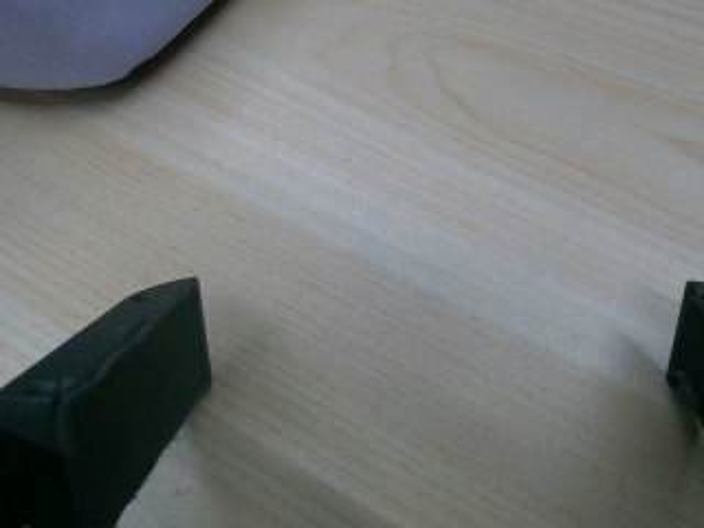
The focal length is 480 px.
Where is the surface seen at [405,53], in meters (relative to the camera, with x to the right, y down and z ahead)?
(0.016, -0.062, 0.140)

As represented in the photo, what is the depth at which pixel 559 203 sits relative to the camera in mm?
112

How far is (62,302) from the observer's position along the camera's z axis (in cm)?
11.1

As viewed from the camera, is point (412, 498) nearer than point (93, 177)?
Yes

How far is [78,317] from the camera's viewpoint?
0.109 m

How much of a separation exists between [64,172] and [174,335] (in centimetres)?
7.8

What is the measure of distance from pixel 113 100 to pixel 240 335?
0.269 feet

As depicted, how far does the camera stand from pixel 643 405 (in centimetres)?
9.0

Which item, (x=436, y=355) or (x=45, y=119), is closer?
(x=436, y=355)

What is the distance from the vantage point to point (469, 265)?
0.107 m

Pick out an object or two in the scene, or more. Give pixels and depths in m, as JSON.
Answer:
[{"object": "case", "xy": [49, 38], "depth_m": 0.123}]

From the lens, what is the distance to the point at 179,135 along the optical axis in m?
0.131

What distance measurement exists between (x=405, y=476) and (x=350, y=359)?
25mm

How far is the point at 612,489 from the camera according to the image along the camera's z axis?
0.274 feet

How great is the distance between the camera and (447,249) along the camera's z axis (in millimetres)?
109

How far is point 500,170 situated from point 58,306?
107 millimetres

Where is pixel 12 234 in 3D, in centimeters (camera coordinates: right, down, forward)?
(-8.0, -0.7, 12.0)
